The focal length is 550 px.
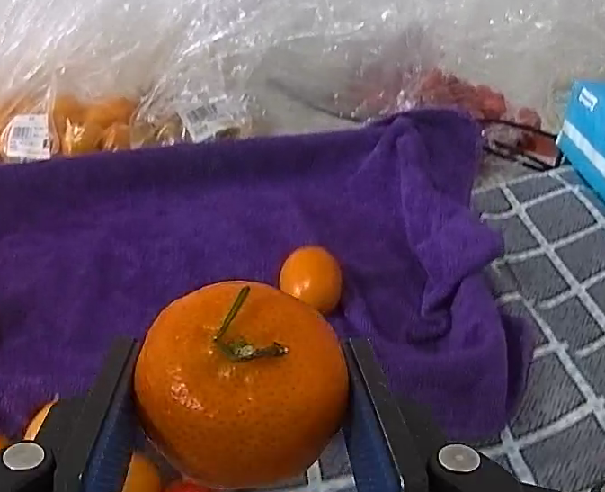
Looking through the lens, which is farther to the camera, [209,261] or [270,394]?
[209,261]

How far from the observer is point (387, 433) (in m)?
0.086

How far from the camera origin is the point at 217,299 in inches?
4.29

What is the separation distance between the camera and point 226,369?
3.81 inches

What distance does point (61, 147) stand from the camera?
0.414 meters

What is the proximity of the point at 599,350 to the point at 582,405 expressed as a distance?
44 millimetres

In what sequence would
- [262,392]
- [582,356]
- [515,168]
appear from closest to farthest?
[262,392], [582,356], [515,168]

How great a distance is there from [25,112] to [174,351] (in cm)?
41.5

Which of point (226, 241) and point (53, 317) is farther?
point (226, 241)

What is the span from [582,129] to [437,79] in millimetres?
136

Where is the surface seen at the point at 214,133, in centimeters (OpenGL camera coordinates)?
(-6.6, 8.4, -40.7)

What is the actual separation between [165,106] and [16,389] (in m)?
0.251

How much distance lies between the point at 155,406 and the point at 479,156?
13.19 inches

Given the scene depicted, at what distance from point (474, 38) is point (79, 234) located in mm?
357

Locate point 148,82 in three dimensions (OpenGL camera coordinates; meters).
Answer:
(-0.128, 0.138, -0.440)

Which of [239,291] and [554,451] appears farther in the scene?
[554,451]

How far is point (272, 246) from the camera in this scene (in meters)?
0.322

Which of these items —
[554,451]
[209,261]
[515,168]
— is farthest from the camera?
[515,168]

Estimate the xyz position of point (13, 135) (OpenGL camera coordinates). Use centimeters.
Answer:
(-25.0, 9.4, -42.7)

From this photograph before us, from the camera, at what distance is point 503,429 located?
222 mm

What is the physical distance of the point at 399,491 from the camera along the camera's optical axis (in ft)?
0.244

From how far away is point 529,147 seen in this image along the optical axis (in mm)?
409

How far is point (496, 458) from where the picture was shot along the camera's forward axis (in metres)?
0.212
